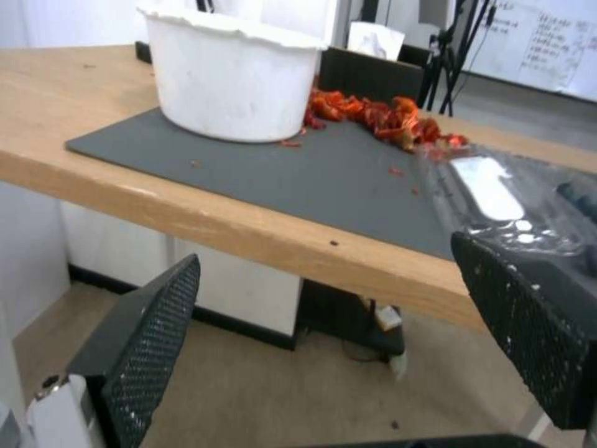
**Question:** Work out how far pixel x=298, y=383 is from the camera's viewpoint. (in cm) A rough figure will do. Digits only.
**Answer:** 106

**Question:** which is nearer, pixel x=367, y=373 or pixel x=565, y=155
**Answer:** pixel x=565, y=155

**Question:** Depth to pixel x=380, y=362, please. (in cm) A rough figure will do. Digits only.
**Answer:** 118

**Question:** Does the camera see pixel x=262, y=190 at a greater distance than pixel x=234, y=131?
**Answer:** No.

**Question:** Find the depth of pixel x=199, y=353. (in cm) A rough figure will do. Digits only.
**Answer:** 108

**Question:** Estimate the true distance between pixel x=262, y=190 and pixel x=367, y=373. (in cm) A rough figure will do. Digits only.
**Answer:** 101

